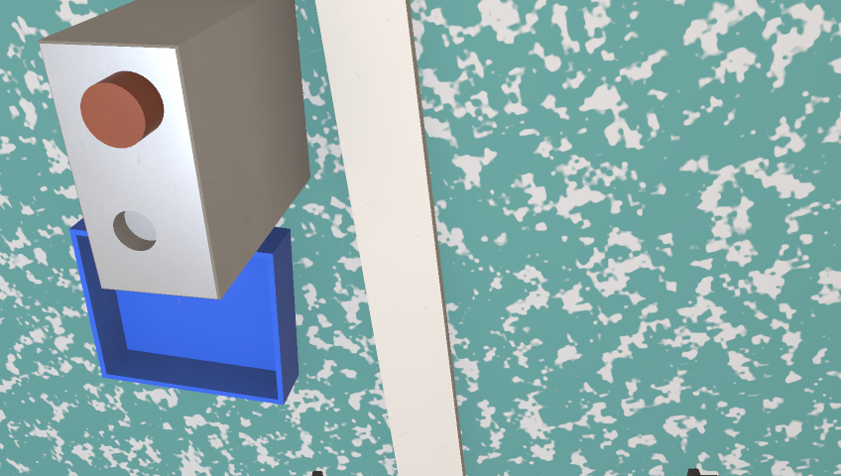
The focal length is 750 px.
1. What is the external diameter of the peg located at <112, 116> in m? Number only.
0.014
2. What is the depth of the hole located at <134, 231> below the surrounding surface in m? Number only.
0.005
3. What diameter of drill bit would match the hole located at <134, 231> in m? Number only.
0.011
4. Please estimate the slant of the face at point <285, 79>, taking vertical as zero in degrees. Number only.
0
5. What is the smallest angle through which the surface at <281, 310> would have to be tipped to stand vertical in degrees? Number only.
2
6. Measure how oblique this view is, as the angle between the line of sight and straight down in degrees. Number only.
31
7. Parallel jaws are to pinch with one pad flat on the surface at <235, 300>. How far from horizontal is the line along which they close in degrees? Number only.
90
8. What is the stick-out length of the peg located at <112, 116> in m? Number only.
0.008
